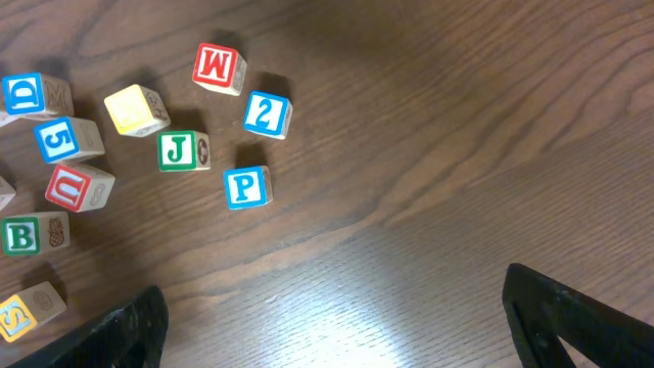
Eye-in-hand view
Input: After a vertical cut through the gripper's center, which piece, left or right, should I keep to hold on to the yellow block at (16, 318)?
Output: left
Input: To tow the yellow block at (16, 318) toward the nearer side edge of the picture, do you pull it right?
Output: no
Input: For the yellow-faced cube at (135, 105) to be deleted by the crop, which half of the frame should be trimmed off, left or right?
Output: left
